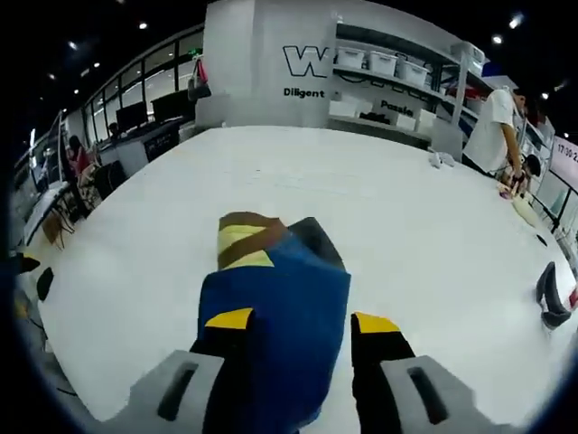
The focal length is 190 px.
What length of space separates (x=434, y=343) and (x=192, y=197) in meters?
0.488

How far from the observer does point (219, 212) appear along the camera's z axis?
0.322 m

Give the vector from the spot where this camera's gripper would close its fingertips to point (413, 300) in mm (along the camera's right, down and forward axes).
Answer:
(138, 42, 76)

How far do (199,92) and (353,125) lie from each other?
6.665 ft

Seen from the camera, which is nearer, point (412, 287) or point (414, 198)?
point (412, 287)

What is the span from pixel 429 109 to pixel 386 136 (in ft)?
2.933

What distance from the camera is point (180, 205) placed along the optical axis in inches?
13.27

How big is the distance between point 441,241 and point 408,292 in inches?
6.11

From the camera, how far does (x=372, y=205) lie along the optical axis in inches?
14.19

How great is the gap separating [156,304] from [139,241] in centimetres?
14.8

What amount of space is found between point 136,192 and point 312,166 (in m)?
0.503

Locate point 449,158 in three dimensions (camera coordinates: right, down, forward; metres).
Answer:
(0.722, -0.325, 0.664)

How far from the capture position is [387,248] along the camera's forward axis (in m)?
0.275

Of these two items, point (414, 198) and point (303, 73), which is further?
point (303, 73)

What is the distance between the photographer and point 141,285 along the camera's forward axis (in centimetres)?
19.5

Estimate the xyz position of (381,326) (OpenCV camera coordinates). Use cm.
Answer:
(4.3, 5.3, 8.4)

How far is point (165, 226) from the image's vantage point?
289 mm

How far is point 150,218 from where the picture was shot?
0.304 m

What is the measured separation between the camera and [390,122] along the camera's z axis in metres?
1.719

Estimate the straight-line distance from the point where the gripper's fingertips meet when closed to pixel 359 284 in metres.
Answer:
0.120

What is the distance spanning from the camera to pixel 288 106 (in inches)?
85.82

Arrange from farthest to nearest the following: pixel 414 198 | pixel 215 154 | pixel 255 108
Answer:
pixel 255 108 → pixel 215 154 → pixel 414 198

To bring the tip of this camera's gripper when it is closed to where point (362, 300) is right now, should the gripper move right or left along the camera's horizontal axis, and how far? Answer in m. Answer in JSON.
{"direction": "right", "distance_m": 0.065}

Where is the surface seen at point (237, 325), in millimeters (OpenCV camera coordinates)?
(-31, 50, 84)

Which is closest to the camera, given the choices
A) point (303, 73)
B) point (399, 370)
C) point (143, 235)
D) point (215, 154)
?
point (399, 370)

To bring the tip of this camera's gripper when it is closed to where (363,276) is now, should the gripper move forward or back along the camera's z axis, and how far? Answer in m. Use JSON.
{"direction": "forward", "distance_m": 0.108}

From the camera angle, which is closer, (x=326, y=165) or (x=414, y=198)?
(x=414, y=198)
